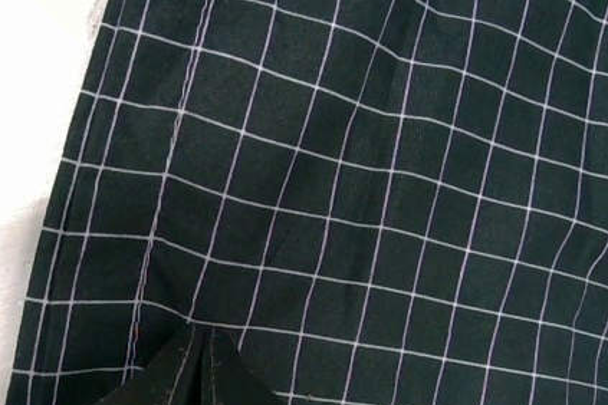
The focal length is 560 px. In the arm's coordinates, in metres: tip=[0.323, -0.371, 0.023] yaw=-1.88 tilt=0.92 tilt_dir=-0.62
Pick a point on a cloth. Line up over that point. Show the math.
Cloth: at (374, 178)
Going straight down, the gripper lands at: (203, 337)
Gap right in the picture ≈ 0.047 m
Gap up in the picture ≈ 0.043 m
Picture right, in the arm's axes = (cos(yaw), sin(yaw)) = (cos(-1.88), sin(-1.88)) = (-0.304, -0.953)
Picture up, in the arm's axes = (-sin(yaw), cos(yaw)) = (0.953, -0.304)
Move = gap right · picture right + gap up · picture up = 0.047 · (-0.304, -0.953) + 0.043 · (0.953, -0.304) = (0.027, -0.058) m
Goal = tip + move = (0.323, -0.371) + (0.027, -0.058) = (0.350, -0.429) m
Length of the move = √(0.027² + (-0.058)²) = 0.064 m
Already lined up (within 0.02 m)? 0.064 ≥ 0.02, so no
